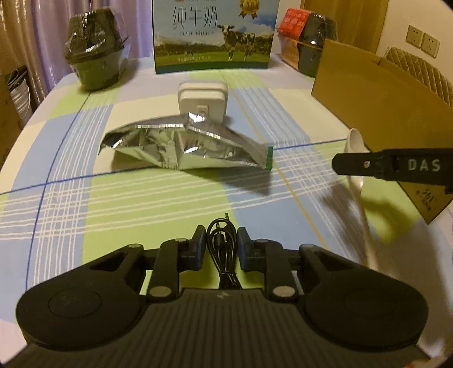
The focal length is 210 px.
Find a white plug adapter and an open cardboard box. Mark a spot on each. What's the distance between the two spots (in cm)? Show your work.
White plug adapter: at (202, 97), depth ≈ 23.5 cm
Open cardboard box: at (382, 113), depth ≈ 23.7 cm
Offset across the image ≈ 26.0 cm
Depth offset = 23.7 - 23.5 = 0.2 cm
Distance = √(offset across the image² + depth offset²) = √(26.0² + 0.2²) = 26.0 cm
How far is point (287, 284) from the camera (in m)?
0.064
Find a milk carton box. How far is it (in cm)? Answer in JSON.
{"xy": [215, 37], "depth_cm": 37.3}
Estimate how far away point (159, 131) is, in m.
0.190
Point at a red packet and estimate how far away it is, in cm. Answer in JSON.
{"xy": [294, 20], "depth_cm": 40.4}
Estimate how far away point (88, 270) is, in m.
0.062
